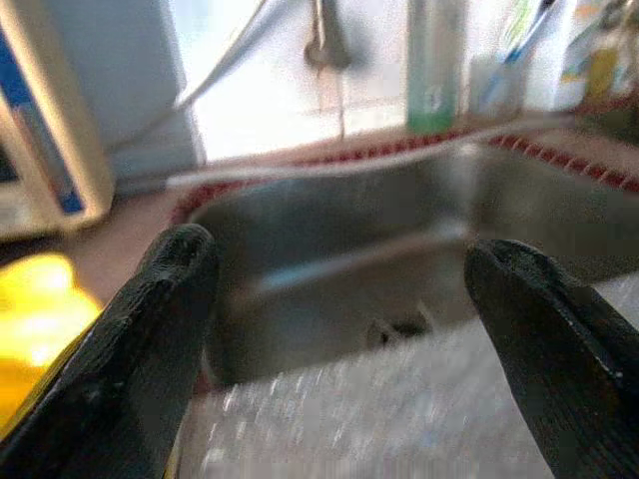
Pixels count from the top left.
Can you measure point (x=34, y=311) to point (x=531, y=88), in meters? about 0.648m
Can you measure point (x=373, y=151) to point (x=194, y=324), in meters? about 0.456m
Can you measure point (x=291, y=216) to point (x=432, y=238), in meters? about 0.210m
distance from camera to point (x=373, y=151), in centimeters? about 51.0cm
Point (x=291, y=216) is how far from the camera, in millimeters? about 491mm
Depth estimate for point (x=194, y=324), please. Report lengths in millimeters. about 83mm
